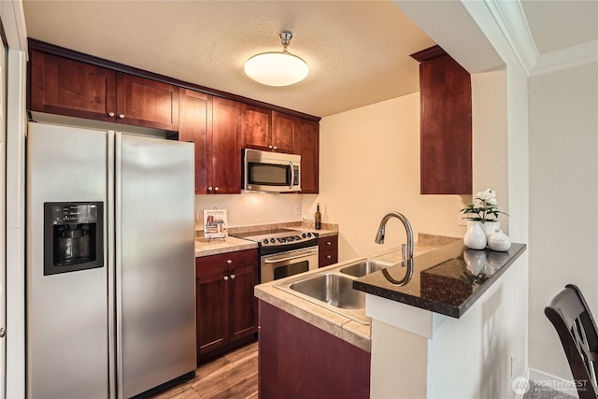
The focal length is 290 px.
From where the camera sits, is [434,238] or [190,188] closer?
[190,188]

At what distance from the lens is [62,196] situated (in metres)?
1.62

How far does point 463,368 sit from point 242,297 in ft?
6.13

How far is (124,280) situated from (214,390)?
0.99m

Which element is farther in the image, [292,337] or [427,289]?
[292,337]

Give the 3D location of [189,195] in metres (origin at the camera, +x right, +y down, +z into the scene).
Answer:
(-0.79, -0.03, 2.09)

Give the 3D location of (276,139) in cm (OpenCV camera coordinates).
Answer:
(-26, -67, 326)

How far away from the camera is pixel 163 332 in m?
2.01

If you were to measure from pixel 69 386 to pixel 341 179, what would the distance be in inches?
114

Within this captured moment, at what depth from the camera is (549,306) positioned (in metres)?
1.02

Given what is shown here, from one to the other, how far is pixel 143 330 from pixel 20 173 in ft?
3.80

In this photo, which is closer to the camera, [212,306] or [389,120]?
[212,306]

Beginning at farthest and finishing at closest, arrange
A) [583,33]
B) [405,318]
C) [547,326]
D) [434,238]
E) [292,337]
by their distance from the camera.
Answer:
[434,238] → [547,326] → [583,33] → [292,337] → [405,318]

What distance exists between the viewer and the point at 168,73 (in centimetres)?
232

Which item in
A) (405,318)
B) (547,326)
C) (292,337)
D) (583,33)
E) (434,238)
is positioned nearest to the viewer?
(405,318)

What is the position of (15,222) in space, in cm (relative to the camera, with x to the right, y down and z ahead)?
(-141, 12, 144)

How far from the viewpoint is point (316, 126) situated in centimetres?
372

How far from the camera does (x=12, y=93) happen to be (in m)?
1.36

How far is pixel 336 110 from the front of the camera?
339cm

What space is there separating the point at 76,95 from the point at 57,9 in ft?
2.07

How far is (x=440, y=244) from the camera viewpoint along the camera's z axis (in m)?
2.62

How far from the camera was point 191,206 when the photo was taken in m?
2.11

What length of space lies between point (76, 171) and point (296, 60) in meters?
1.44
